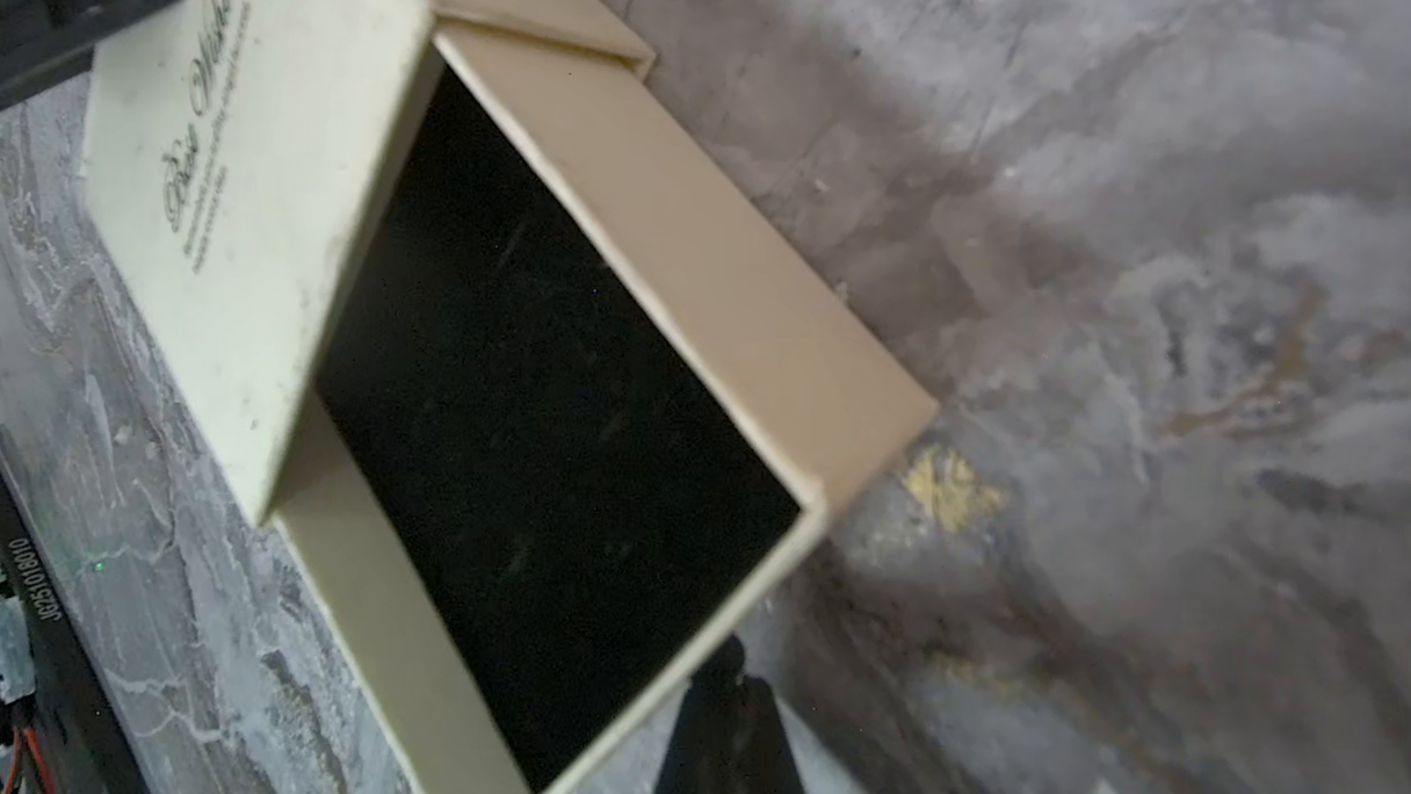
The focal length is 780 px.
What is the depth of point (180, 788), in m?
0.23
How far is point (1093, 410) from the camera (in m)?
0.08
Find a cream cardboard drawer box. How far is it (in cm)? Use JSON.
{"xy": [534, 389], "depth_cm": 9.3}
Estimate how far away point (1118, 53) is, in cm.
7.5
